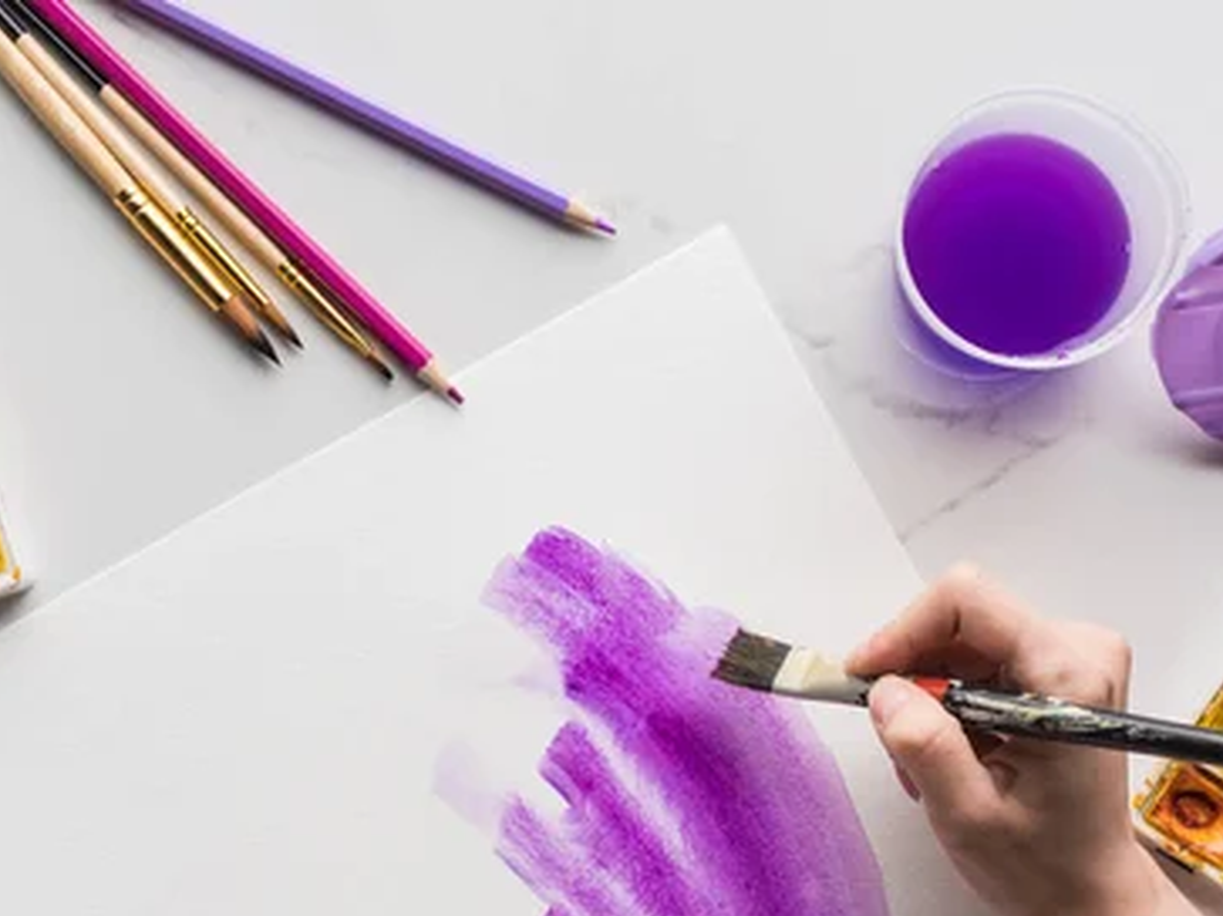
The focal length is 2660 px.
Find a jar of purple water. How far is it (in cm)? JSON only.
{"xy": [1039, 234], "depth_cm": 69.3}
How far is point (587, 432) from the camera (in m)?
0.698
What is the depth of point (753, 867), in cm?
69.7
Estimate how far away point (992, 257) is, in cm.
69.4
